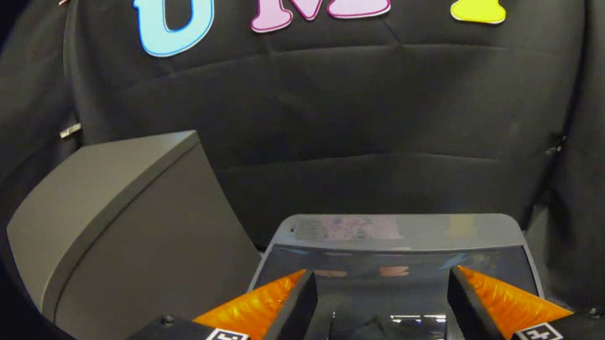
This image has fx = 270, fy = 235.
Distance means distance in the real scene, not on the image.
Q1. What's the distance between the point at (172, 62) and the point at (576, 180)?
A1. 131.3 cm

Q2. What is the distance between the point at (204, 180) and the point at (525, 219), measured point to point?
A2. 109.3 cm

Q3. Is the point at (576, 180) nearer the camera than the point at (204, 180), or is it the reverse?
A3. The point at (204, 180)

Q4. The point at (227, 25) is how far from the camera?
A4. 62.5 cm

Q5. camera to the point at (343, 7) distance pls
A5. 53.5 cm

